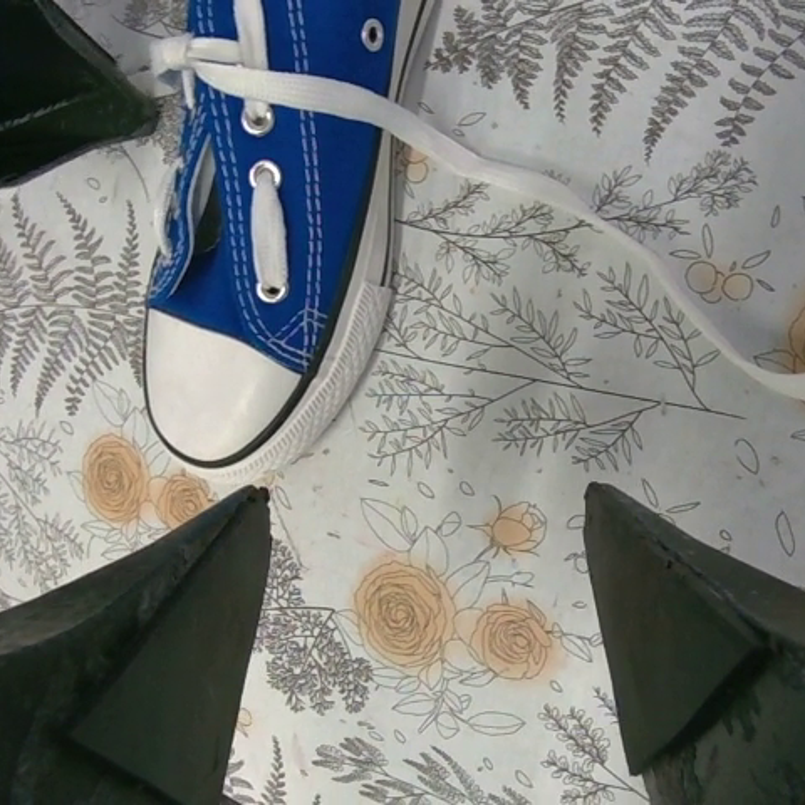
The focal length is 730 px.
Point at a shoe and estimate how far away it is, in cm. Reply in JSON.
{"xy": [272, 294], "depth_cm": 22.7}
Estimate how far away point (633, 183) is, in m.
0.222
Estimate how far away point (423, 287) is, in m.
0.253
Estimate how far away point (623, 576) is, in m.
0.119
